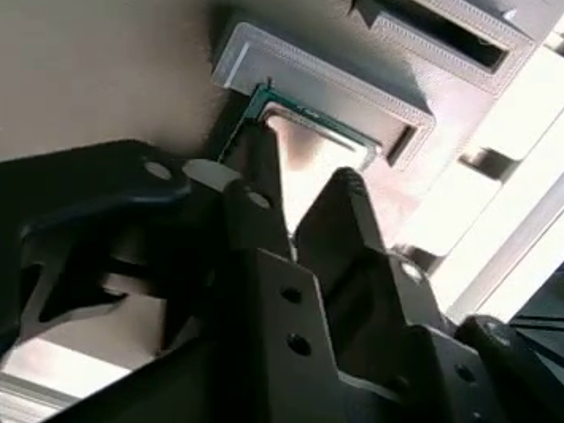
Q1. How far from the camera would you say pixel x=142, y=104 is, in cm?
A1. 17.4 cm

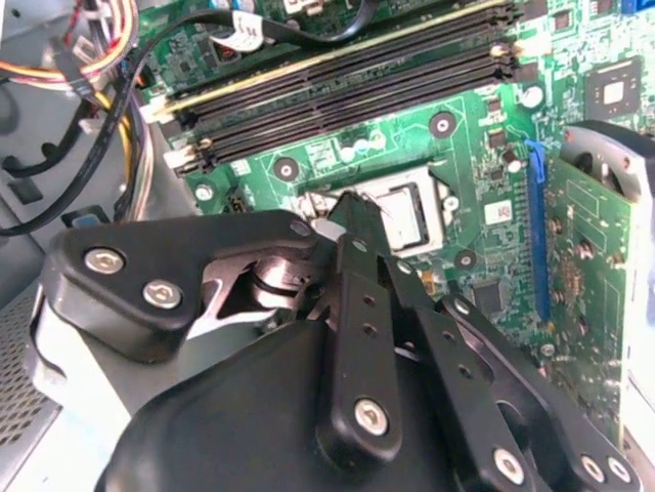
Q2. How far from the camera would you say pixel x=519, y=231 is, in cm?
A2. 21.0 cm

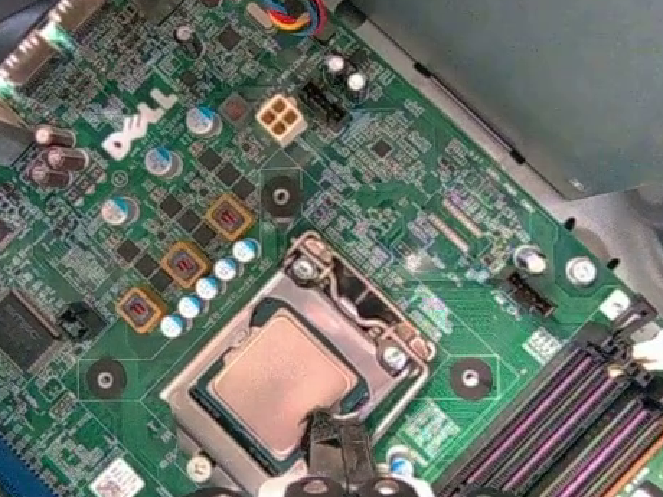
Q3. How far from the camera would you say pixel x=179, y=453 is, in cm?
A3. 17.0 cm

